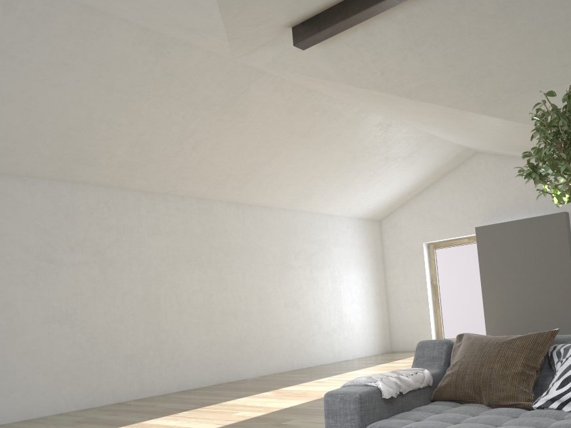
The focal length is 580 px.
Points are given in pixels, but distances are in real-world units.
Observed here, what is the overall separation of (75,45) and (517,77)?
13.9 feet

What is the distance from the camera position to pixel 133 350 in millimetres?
7544

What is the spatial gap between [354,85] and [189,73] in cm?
177

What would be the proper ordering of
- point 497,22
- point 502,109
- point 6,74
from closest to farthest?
point 497,22, point 6,74, point 502,109

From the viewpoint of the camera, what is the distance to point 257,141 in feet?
26.3

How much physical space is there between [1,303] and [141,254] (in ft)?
6.16

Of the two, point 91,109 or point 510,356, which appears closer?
point 510,356

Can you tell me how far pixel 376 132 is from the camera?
8.89m

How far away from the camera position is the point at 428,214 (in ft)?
37.5

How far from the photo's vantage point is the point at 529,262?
9616 mm

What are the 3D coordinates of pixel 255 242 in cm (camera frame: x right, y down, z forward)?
(-48, 47, 948)

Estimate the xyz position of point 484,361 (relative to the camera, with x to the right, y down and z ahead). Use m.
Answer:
(0.91, 0.67, 2.54)

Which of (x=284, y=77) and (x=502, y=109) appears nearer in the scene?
(x=502, y=109)

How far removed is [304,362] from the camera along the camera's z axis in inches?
385

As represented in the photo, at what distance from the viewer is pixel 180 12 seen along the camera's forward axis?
476 cm

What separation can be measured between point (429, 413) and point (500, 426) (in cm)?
39

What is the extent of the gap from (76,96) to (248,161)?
274 cm

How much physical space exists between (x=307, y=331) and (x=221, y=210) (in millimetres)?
2661

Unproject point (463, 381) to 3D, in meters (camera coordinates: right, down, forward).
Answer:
(0.82, 0.77, 2.57)

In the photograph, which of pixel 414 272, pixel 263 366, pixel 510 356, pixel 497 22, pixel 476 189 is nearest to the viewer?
pixel 510 356

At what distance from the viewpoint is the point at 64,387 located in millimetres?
6817

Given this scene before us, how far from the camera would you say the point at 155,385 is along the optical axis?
766cm

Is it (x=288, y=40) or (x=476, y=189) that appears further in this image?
(x=476, y=189)
